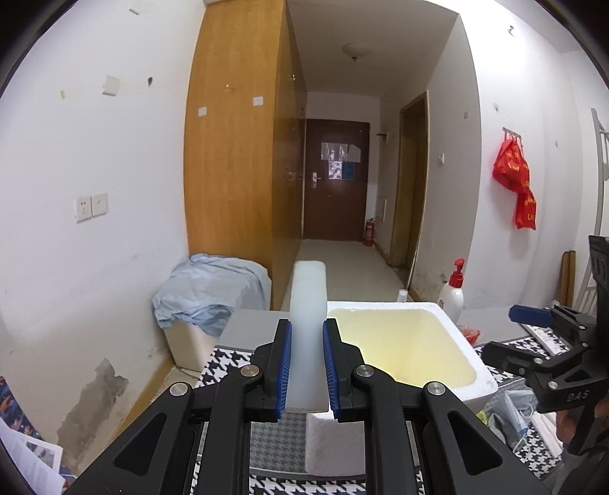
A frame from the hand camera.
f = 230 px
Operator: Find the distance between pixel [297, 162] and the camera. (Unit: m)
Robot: 2.67 m
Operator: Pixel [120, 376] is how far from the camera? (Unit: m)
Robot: 0.74 m
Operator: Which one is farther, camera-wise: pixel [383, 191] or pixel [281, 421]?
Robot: Pixel [383, 191]
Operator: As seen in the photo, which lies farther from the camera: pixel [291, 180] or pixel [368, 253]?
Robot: Pixel [368, 253]
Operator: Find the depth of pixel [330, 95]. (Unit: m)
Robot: 3.11 m
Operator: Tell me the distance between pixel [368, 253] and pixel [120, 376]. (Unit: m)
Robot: 3.27 m
